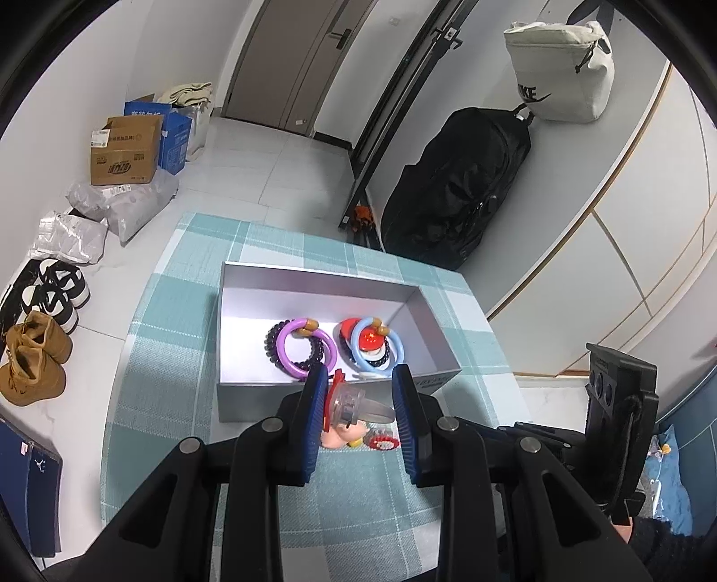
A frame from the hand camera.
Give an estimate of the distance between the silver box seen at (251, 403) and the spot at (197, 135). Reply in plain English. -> 1523 millimetres
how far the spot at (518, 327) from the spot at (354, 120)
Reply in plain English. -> 2221 millimetres or so.
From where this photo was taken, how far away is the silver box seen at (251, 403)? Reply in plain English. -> About 150 millimetres from the camera.
